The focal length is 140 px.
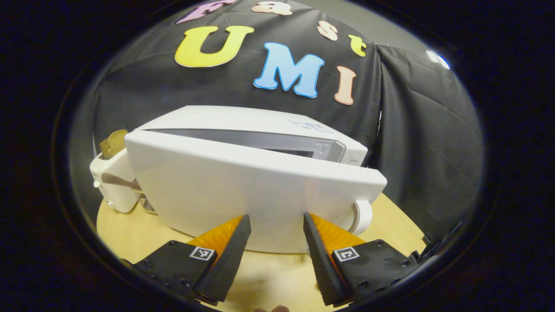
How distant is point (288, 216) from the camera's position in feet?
0.493

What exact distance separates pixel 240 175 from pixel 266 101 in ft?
2.053

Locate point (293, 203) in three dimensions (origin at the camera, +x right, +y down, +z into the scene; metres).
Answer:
(0.016, 0.055, 0.139)

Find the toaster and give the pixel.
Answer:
(110, 186)

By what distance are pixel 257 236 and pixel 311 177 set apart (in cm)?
14.6

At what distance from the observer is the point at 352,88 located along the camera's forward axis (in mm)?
739

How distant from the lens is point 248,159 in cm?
11.5

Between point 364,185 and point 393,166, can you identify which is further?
point 393,166

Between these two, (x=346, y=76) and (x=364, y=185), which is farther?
(x=346, y=76)

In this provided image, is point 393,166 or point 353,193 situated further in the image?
point 393,166

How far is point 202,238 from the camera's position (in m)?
0.084

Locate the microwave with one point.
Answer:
(260, 130)

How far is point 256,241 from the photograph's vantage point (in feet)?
0.625

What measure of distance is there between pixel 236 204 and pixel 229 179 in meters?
0.040

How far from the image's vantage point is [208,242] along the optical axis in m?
0.079

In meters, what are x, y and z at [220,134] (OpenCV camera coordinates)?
(-0.082, -0.039, 0.182)

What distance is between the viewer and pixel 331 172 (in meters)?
0.125

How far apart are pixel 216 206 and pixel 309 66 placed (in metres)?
0.823

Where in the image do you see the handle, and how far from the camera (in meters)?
(362, 216), 0.128 meters

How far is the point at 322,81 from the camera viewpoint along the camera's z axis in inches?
26.29
